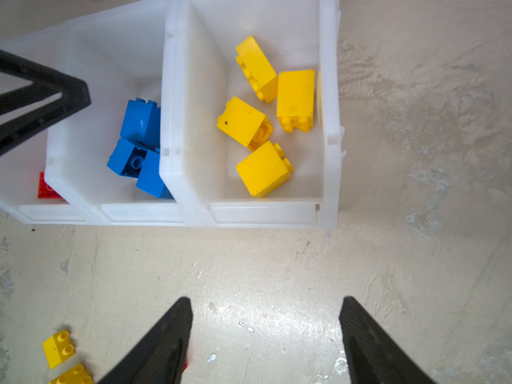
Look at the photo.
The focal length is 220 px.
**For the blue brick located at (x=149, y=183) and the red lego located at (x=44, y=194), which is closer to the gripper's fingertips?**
The blue brick

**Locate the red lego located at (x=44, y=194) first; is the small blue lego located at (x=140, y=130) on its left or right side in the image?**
Right

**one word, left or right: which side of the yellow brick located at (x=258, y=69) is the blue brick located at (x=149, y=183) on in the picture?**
Left

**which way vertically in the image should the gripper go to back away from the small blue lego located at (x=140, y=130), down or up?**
Down

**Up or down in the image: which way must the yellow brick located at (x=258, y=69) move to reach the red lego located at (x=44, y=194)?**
Down

